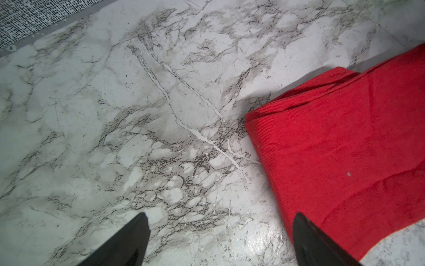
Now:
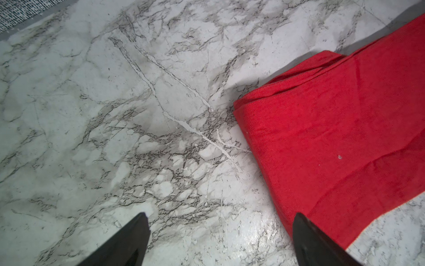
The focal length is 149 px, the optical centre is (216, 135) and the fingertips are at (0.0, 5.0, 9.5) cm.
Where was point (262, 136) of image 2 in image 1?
[273, 150]
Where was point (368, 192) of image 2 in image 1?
[376, 211]
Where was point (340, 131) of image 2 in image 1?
[350, 148]
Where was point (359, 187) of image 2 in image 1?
[367, 205]
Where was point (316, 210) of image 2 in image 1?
[323, 226]
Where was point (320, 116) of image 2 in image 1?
[330, 133]
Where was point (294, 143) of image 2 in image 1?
[303, 158]
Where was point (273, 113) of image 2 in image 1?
[284, 128]
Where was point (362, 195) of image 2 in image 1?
[370, 213]
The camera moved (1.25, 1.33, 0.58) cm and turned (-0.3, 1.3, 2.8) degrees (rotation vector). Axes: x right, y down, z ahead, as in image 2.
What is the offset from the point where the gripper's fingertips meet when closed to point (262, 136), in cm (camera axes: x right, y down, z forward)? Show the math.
Match in image 1: (273, 150)
Lens distortion: small
Without the rotation = (273, 150) rotated by (0.3, -1.3, -2.8) degrees = (270, 146)
Shift in y = 146 - 136 = 10 px
Pixels from centre = 146 - 135 = 11 px
Depth = (focal length * move down - pixels from centre * move ahead) / shift = (149 * 1.33 - 11 * 0.58) / 10 = (198.17 - 6.38) / 10 = 191.79 / 10 = 19.2 cm
Right of the camera = (x - centre x) * depth / focal length = (262 - 216) * 19.2 / 149 = 5.9 cm
Down from the camera = (y - centre y) * depth / focal length = (136 - 135) * 19.2 / 149 = 0.1 cm
From the fingertips = (right, down, depth) - fingertips = (5.9, 0.1, 19.2) - (0.0, 5.0, 9.5) = (5.9, -4.9, 9.7) cm
Between the fingers? no
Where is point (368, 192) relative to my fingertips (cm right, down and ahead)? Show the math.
Match in image 1: (376, 211)
Lens distortion: small
Without the rotation = (376, 211) rotated by (0.3, -1.3, -2.8) degrees = (372, 201)
Shift in y = 201 - 192 = 9 px, too small to triangulate
Estimated depth ~ 22.5 cm
Right of the camera ~ 23.0 cm
Down from the camera ~ 8.0 cm
From the fingertips = (right, down, depth) - fingertips = (23.0, 8.0, 22.5) - (0.0, 5.0, 9.5) = (23.0, 3.0, 13.0) cm
Between the fingers? no
